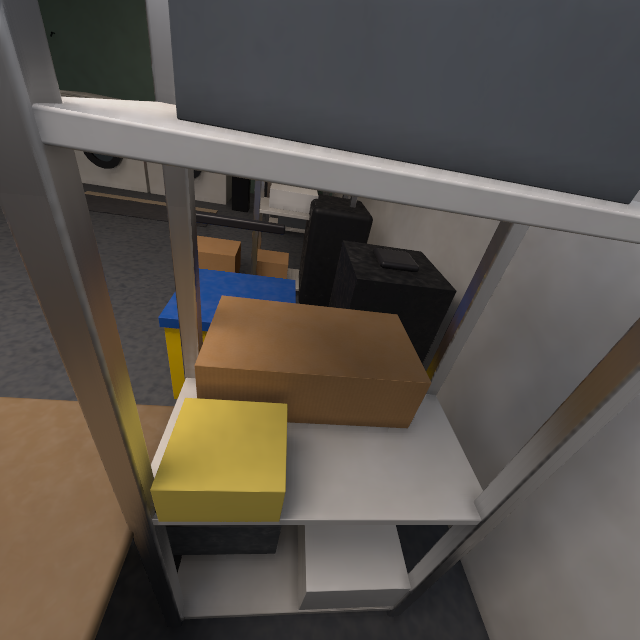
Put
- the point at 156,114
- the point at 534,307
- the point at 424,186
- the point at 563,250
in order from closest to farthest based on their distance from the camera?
the point at 424,186, the point at 156,114, the point at 563,250, the point at 534,307

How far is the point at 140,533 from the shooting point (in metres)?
0.66

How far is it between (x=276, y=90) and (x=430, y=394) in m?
1.01

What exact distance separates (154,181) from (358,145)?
5785 millimetres

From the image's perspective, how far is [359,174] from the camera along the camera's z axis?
28.8cm

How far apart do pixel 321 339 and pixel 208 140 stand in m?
0.69

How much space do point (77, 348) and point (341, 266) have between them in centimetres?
157.3

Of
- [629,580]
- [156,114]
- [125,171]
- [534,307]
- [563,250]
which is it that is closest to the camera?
[156,114]

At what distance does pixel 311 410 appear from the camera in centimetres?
86.4

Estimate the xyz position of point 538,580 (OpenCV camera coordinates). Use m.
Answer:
(0.725, 0.865, 1.016)

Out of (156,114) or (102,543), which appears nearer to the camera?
(156,114)

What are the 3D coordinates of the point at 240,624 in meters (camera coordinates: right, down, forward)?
(-0.288, 1.102, 1.108)

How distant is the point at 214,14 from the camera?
11.50 inches

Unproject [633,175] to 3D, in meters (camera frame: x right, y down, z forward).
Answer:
(0.414, -0.191, 0.404)

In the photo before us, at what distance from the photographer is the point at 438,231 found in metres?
1.90

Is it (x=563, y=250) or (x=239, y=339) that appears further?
(x=563, y=250)

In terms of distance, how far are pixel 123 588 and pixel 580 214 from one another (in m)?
1.70

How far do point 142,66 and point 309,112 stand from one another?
6.83 meters

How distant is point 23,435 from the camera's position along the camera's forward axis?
0.76m

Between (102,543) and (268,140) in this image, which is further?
(102,543)

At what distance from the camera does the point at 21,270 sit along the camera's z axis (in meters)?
2.68

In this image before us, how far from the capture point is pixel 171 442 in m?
0.64

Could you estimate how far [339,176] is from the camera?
28.8 centimetres
